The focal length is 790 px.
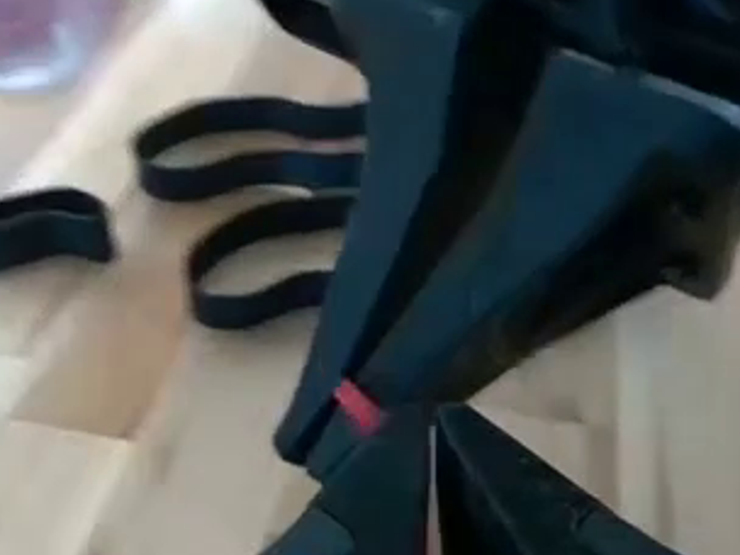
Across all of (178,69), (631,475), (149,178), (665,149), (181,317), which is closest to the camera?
(665,149)

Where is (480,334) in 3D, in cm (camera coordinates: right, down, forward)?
(1.7, 0.9, 12.1)

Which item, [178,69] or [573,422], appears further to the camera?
[178,69]

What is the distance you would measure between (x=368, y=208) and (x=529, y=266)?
0.029 m

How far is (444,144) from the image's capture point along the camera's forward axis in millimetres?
126

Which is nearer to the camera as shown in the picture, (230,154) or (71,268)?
(71,268)

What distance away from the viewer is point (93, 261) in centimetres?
26.9

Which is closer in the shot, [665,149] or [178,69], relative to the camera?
[665,149]

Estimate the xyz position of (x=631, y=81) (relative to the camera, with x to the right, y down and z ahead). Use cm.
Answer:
(3.5, -2.6, 10.6)

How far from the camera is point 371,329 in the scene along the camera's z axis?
0.127m

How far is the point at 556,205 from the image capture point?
0.115 m

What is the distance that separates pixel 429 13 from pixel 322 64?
0.823ft

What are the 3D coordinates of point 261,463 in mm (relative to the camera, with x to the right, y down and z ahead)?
(-29, 50, 211)

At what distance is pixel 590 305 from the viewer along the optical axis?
139 millimetres

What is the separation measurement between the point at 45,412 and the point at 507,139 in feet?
0.517

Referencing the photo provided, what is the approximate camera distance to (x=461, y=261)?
122 millimetres

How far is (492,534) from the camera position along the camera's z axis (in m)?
0.073

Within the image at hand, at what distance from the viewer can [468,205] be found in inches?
5.36

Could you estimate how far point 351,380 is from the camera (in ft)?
0.413

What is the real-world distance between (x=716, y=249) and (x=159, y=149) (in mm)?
234

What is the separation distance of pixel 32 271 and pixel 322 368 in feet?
0.574

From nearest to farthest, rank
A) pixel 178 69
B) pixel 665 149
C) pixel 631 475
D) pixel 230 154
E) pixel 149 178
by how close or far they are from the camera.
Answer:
pixel 665 149
pixel 631 475
pixel 149 178
pixel 230 154
pixel 178 69
